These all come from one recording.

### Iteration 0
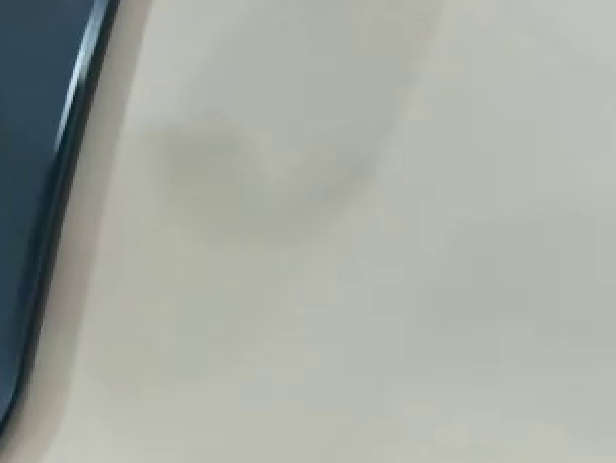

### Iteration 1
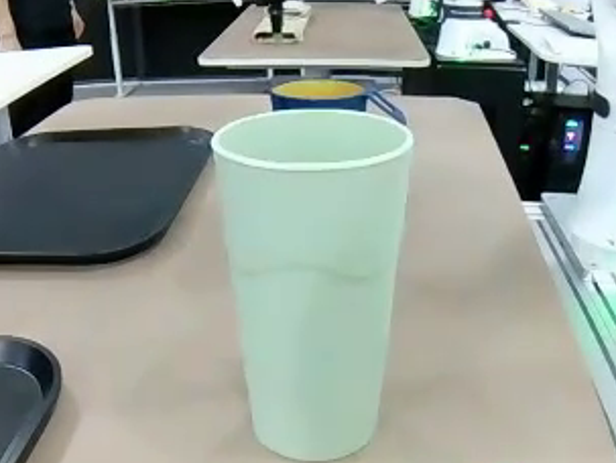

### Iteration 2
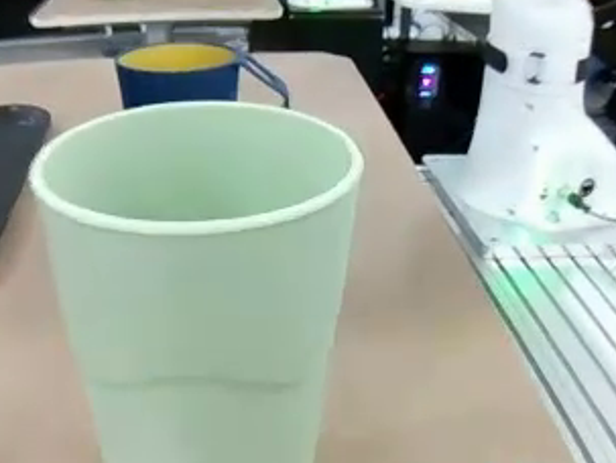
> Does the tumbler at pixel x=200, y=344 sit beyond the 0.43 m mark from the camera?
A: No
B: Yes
A: No
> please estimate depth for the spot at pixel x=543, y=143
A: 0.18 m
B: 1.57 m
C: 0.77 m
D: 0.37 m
C: 0.77 m
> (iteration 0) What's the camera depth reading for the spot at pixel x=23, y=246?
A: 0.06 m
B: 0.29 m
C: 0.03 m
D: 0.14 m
B: 0.29 m
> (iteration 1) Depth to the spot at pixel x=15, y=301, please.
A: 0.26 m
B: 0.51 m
B: 0.51 m
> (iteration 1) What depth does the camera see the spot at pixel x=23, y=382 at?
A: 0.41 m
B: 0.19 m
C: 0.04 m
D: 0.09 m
A: 0.41 m
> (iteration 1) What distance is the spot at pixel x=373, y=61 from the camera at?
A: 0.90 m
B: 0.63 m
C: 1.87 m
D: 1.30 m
C: 1.87 m
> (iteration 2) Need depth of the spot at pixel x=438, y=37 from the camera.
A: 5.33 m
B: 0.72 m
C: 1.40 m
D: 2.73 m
D: 2.73 m
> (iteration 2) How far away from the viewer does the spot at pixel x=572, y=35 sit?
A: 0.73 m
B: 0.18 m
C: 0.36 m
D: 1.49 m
A: 0.73 m
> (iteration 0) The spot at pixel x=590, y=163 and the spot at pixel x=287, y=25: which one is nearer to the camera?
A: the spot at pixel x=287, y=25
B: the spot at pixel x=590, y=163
B: the spot at pixel x=590, y=163
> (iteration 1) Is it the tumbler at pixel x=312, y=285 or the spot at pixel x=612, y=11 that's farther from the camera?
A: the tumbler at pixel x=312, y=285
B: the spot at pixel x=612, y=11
B: the spot at pixel x=612, y=11
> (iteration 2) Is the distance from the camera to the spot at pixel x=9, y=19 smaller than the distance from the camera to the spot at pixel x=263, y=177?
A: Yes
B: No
B: No
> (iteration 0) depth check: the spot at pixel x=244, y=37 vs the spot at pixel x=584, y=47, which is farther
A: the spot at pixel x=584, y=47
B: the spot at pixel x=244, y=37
B: the spot at pixel x=244, y=37
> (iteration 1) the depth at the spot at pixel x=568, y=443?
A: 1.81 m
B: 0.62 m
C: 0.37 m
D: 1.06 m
C: 0.37 m
